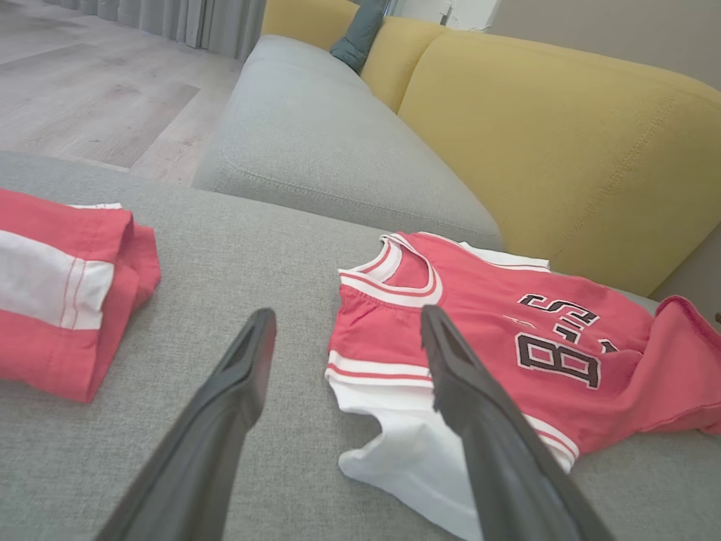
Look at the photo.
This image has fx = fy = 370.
Input: the depth at point 221,100?
Output: 201.6 cm
Input: the depth at the jersey at 503,322?
Output: 28.3 cm
Input: the depth at point 112,370?
Output: 17.2 cm
Input: the depth at point 433,197?
Output: 67.3 cm
Input: the depth at point 202,177?
Output: 56.5 cm
